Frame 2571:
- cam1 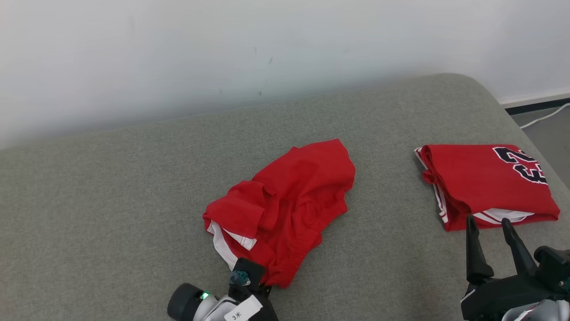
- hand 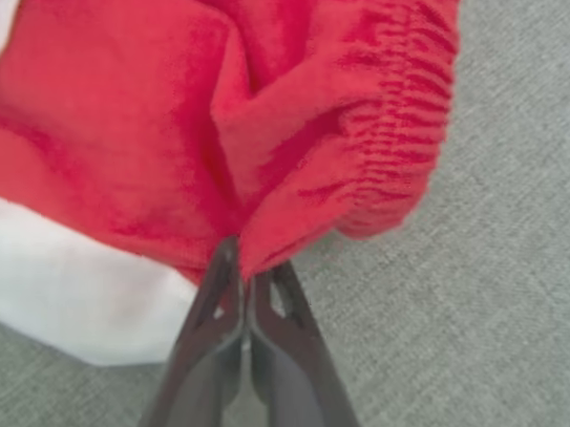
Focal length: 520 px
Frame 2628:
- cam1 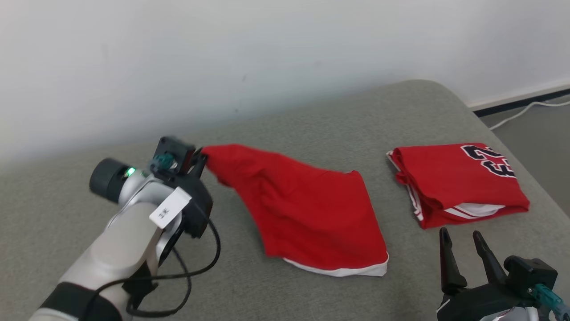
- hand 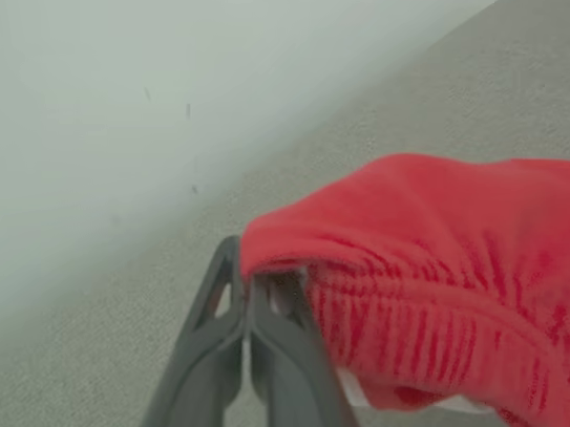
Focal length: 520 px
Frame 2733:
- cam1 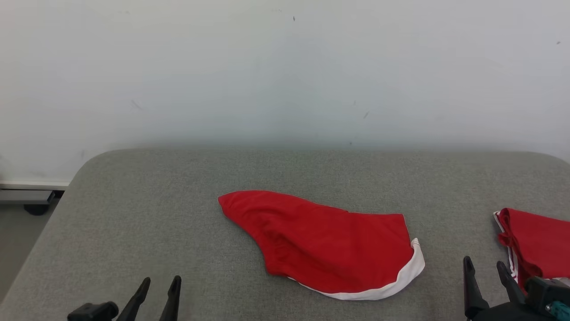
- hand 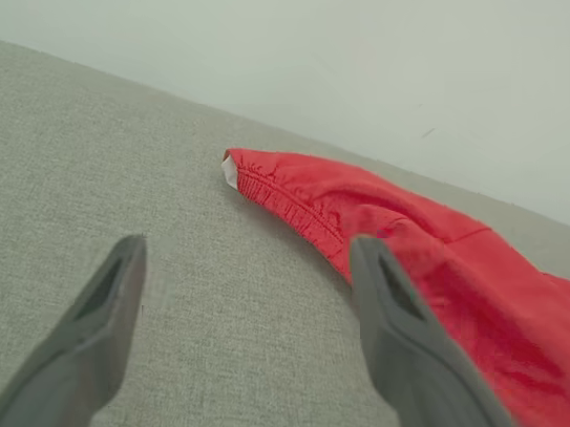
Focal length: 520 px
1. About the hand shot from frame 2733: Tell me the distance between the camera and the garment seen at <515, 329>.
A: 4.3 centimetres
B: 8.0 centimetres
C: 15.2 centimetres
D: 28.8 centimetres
D
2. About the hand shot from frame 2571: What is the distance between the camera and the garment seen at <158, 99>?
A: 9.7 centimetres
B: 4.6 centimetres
A
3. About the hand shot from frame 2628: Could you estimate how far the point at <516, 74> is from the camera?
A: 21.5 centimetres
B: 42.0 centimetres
B
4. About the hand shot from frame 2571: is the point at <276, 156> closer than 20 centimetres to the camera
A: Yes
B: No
A
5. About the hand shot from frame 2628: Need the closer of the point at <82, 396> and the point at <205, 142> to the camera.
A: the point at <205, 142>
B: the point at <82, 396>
B
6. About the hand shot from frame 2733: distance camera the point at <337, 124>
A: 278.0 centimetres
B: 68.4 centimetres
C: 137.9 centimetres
B
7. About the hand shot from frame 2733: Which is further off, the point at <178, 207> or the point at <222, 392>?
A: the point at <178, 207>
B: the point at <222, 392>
A
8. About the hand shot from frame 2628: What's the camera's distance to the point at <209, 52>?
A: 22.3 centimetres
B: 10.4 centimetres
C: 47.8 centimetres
C
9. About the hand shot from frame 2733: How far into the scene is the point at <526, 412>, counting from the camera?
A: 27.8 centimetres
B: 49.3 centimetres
A
